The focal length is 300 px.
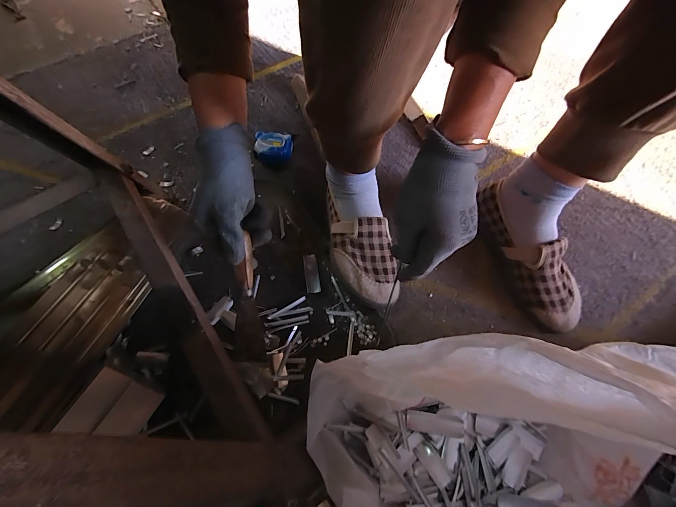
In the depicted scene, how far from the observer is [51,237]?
505 mm

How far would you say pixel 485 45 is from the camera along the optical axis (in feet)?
0.832

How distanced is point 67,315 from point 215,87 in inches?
13.06

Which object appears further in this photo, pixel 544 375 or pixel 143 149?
pixel 143 149

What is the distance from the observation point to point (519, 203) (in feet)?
1.478

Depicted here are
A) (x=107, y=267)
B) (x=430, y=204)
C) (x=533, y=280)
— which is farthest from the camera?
(x=533, y=280)

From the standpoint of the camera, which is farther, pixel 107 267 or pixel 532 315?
pixel 532 315

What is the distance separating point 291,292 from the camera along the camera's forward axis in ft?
1.555

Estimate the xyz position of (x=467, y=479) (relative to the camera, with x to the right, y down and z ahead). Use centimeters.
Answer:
(14.5, 25.4, 34.3)

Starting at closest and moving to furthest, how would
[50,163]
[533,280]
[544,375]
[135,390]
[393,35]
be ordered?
1. [544,375]
2. [393,35]
3. [135,390]
4. [533,280]
5. [50,163]

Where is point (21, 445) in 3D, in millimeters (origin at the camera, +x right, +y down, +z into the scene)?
(-113, 69, 105)

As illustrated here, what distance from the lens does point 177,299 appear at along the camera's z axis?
360 mm

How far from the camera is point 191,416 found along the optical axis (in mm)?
389

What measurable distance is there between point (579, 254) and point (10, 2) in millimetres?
1448

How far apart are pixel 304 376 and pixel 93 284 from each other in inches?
12.19

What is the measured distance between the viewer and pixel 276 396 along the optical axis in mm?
408

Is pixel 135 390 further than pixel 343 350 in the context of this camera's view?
No

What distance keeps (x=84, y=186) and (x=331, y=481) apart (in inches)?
19.23

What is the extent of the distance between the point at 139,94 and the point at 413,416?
0.806 meters

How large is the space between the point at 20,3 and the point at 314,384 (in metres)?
1.216

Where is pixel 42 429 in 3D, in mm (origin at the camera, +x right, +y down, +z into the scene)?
(-332, 198, 330)

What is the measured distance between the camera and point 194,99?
315 mm

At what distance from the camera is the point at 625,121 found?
31.2 cm
